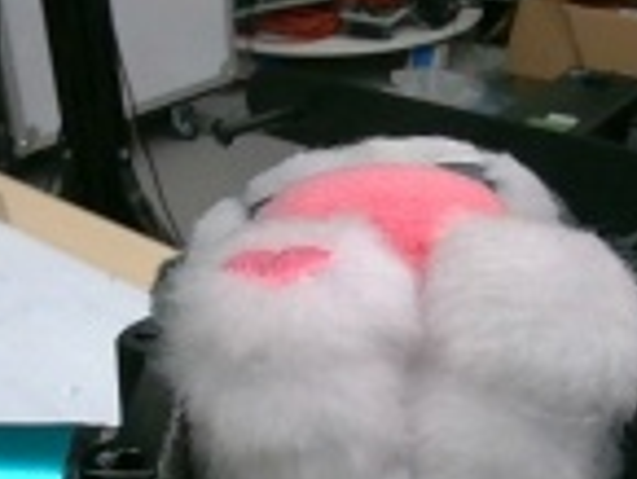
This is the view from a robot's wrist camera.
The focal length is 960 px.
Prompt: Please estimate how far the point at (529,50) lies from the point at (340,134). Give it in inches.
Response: 101.0 inches

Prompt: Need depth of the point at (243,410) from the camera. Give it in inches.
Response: 3.3 inches

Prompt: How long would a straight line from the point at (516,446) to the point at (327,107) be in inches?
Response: 9.6 inches

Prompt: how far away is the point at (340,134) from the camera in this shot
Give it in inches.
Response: 12.5 inches

